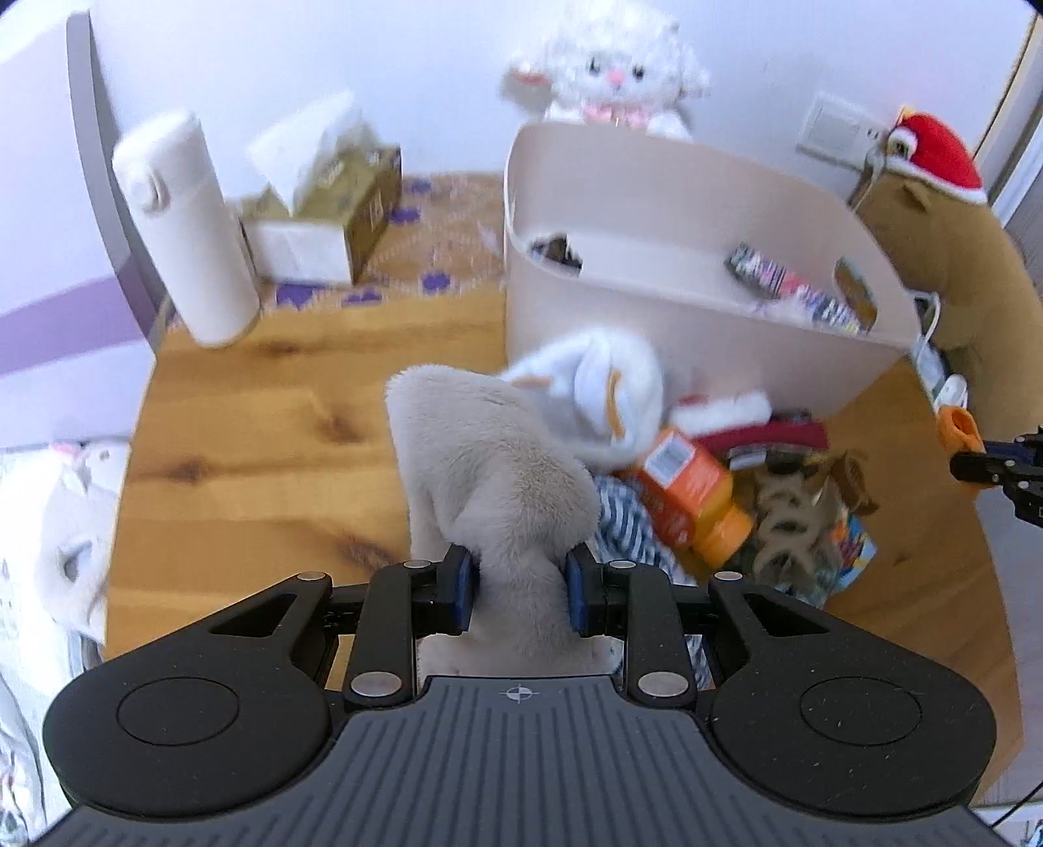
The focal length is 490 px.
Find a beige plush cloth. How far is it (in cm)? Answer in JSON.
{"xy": [490, 483], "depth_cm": 13.1}
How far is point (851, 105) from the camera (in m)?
0.406
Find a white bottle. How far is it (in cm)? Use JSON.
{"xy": [161, 163], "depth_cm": 19.3}
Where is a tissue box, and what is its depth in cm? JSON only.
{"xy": [320, 245], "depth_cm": 33.3}
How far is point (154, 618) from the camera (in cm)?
22.2
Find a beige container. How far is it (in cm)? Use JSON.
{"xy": [653, 215], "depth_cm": 39.7}
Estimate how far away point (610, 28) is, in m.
0.281
